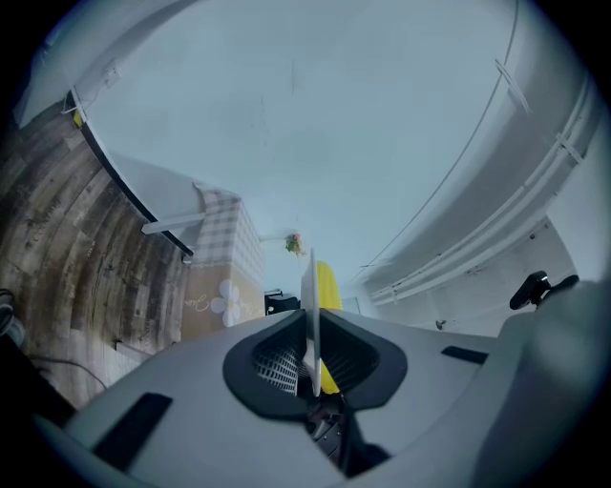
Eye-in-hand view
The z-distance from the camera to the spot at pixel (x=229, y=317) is 45.3 cm.
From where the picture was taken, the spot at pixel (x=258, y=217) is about 91.8 cm away.
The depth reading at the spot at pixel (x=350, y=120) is 48.6 cm.
